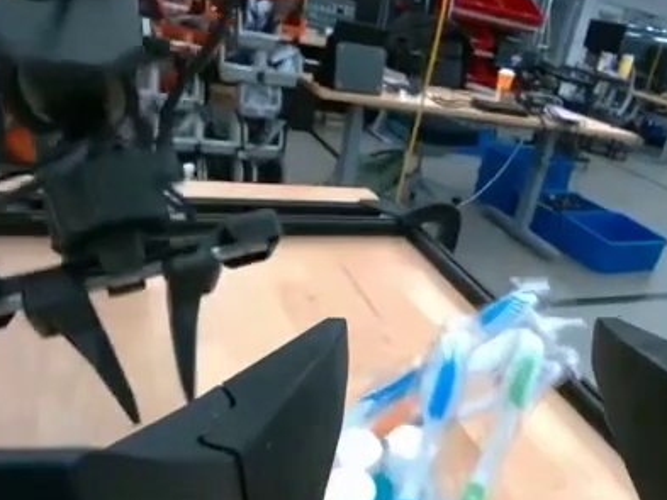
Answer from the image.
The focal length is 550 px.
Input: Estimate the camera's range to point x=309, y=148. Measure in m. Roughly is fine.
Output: approx. 3.62 metres
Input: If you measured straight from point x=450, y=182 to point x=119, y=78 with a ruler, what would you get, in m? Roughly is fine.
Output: approx. 3.43 metres
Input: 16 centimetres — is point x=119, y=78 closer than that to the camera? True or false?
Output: false
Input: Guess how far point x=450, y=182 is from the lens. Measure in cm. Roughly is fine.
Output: approx. 358 centimetres
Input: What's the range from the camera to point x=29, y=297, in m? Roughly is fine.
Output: approx. 0.30 metres
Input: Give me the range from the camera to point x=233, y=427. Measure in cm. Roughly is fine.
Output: approx. 7 centimetres
